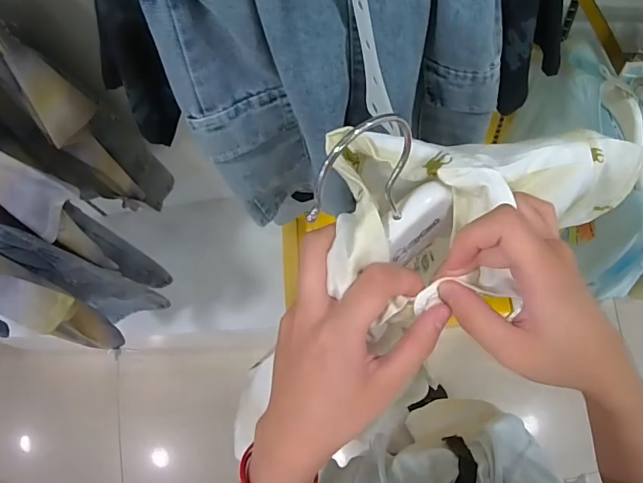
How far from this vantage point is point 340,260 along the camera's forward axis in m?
0.233

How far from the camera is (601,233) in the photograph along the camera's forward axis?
0.639 m

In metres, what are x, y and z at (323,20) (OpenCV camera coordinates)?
(0.000, -0.137, 0.274)

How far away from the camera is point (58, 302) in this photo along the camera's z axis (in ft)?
1.604

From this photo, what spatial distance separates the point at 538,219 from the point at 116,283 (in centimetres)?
64.1

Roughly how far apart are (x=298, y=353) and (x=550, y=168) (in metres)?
0.192

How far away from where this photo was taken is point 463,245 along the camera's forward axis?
0.730 ft

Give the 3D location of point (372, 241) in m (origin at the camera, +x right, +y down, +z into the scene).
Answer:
(0.024, 0.000, 0.229)

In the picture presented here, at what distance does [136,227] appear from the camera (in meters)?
1.188

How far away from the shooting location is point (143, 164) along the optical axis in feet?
2.755

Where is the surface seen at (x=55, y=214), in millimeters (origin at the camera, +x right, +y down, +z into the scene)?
(-342, -30, 545)

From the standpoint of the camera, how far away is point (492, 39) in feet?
1.055

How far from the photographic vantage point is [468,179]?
0.234 meters

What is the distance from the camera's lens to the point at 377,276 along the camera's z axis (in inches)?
9.08
